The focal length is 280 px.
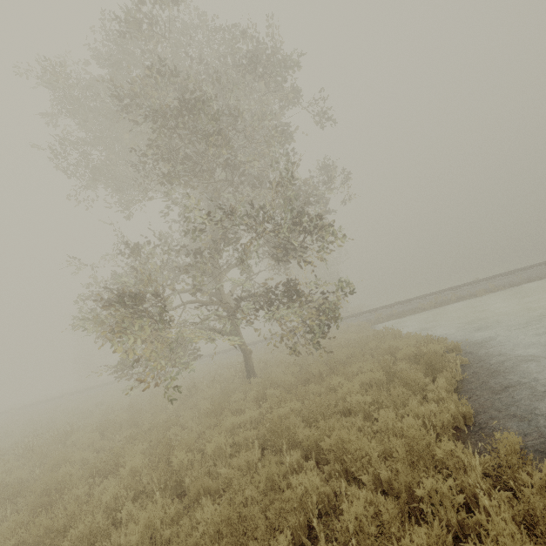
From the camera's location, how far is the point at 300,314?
380 inches

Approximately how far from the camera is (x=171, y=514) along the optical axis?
13.2ft

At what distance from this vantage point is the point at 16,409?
2739cm

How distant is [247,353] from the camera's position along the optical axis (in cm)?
1264

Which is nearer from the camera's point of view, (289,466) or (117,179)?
(289,466)

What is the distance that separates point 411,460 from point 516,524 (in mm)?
1406

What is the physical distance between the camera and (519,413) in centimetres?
496

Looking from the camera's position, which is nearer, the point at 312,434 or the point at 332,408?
the point at 312,434

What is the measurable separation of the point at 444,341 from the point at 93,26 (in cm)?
1838

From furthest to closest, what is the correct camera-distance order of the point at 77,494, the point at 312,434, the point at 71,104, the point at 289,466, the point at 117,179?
the point at 117,179 → the point at 71,104 → the point at 77,494 → the point at 312,434 → the point at 289,466

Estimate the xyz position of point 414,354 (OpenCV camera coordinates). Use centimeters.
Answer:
(470, 272, 926)

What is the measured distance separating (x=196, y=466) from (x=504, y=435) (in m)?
5.14

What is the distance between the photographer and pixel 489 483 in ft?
10.8

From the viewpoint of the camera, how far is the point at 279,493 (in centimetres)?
426

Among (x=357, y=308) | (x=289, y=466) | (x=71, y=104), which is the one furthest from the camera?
(x=357, y=308)

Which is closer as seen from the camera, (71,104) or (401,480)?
(401,480)

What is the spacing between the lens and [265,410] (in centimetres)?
764

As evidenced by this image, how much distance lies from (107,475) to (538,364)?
35.3 feet

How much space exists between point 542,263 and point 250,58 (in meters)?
27.5

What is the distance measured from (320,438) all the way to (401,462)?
162 centimetres

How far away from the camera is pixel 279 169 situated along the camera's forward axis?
26.6 feet

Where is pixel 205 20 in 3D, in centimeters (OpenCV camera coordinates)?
(-281, -1054, 1156)
